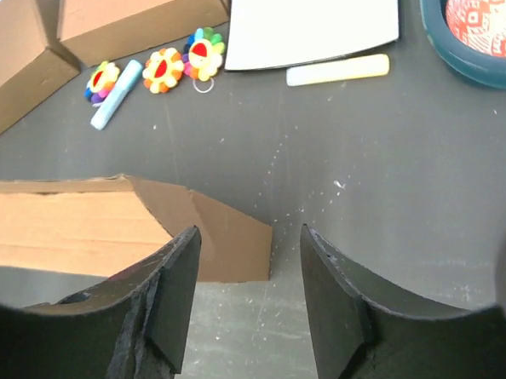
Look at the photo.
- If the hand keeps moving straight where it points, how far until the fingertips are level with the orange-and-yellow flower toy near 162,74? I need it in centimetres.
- approximately 35 centimetres
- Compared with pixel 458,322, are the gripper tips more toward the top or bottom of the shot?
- top
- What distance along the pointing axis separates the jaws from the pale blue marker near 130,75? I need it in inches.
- approximately 14 inches
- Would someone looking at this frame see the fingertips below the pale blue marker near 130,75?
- yes
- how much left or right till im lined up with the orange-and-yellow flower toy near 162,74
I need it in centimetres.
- 13 centimetres to the left
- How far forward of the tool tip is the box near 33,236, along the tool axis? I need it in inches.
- approximately 2 inches
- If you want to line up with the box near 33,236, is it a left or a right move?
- left
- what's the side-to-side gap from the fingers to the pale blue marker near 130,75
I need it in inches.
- 7 inches to the left
